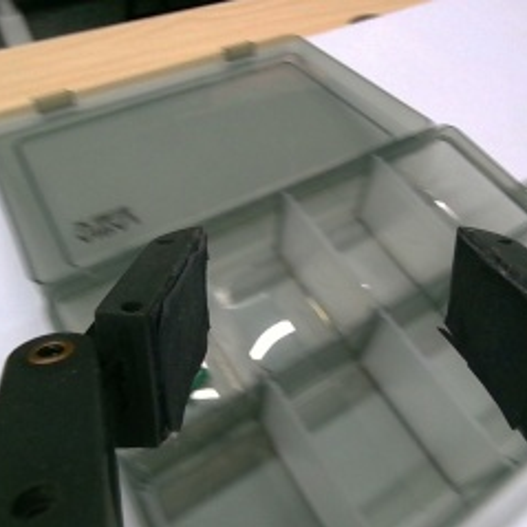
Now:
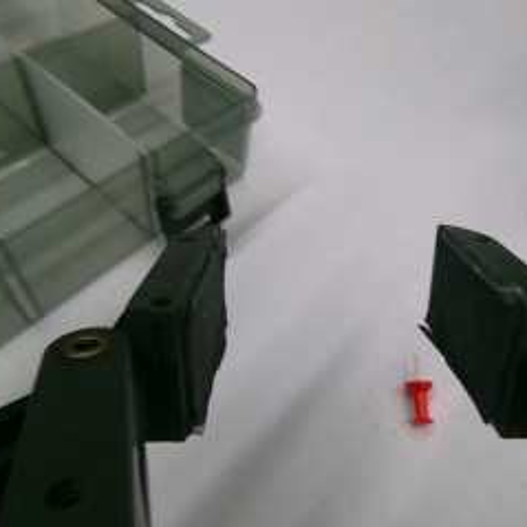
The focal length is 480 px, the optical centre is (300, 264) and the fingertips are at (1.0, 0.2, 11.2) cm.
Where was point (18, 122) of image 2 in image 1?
[416, 285]
